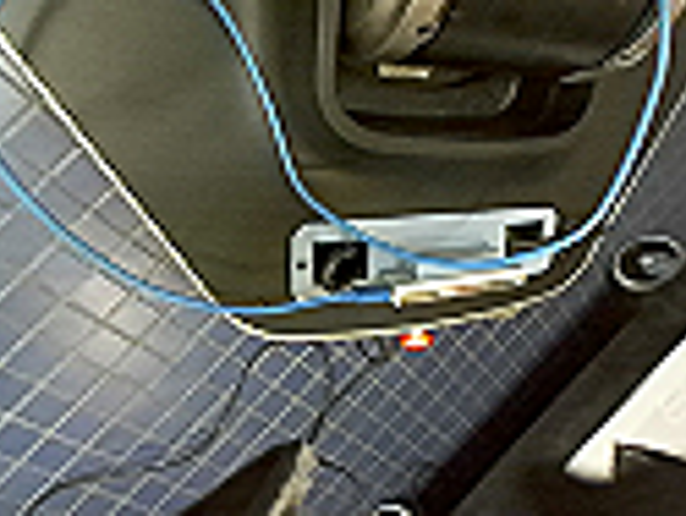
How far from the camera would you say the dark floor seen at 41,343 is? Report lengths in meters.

It's roughly 0.609 meters from the lens.

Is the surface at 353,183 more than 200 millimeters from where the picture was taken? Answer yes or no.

Yes

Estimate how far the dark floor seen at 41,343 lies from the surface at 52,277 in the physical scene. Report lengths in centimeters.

8.7 centimeters or so.

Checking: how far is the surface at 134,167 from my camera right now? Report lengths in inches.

About 10.3 inches.

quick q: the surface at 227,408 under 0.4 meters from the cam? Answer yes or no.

No

